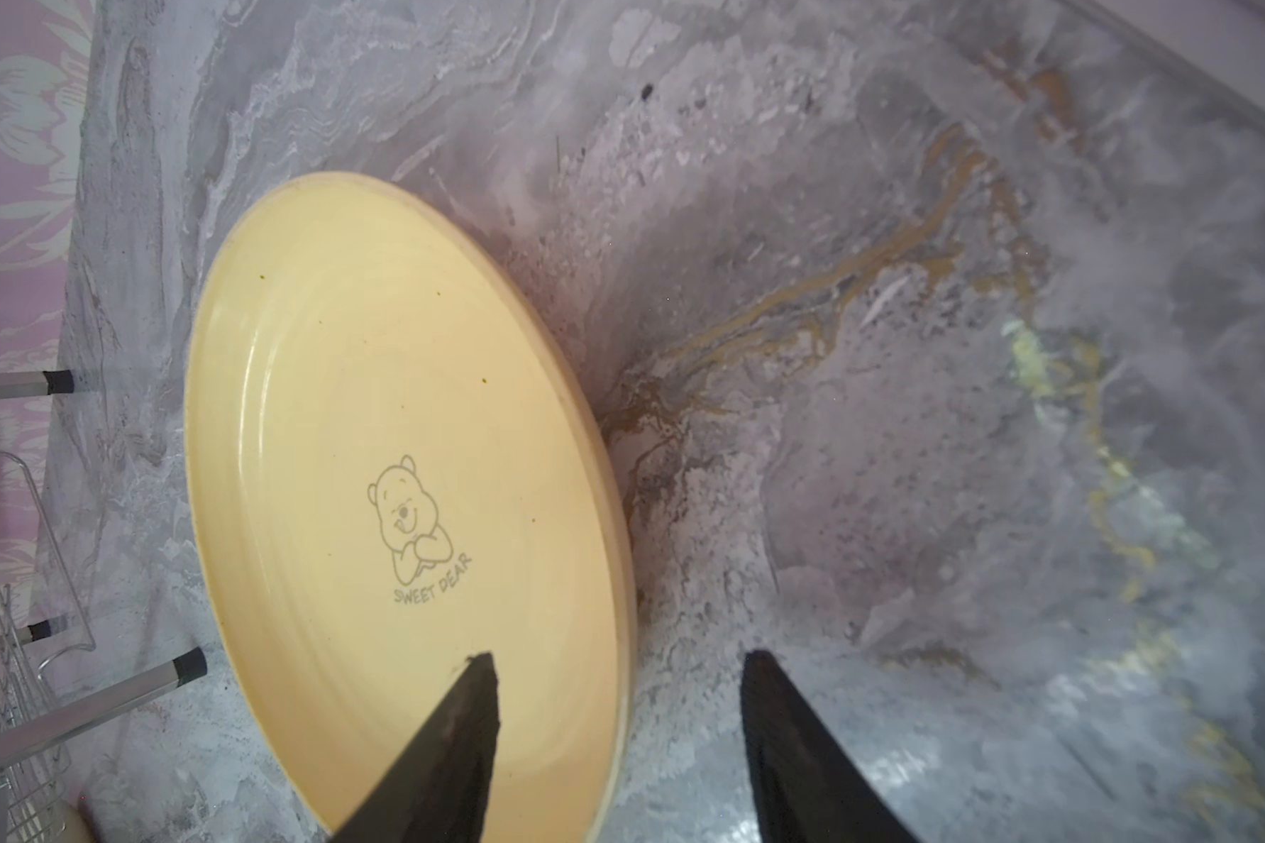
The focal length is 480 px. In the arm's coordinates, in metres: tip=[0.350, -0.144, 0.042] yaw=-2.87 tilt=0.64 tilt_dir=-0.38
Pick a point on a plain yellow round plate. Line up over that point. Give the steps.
Plain yellow round plate: at (408, 516)
Going straight down, the gripper lands at: (613, 678)
Gap right in the picture ~ -0.096 m
Gap up in the picture ~ 0.008 m
Picture right, in the arm's axes = (cos(yaw), sin(yaw)) = (cos(-2.87), sin(-2.87)) = (-0.963, -0.268)
Picture up, in the arm's axes = (-sin(yaw), cos(yaw)) = (0.268, -0.963)
Move = gap right * picture right + gap up * picture up = -0.096 * (-0.963, -0.268) + 0.008 * (0.268, -0.963) = (0.095, 0.018) m
Target = tip + move = (0.350, -0.144) + (0.095, 0.018) = (0.445, -0.126) m
Length of the move = sqrt(0.095**2 + 0.018**2) = 0.097 m
Already lined up (within 0.02 m)? 0.097 >= 0.02, so no
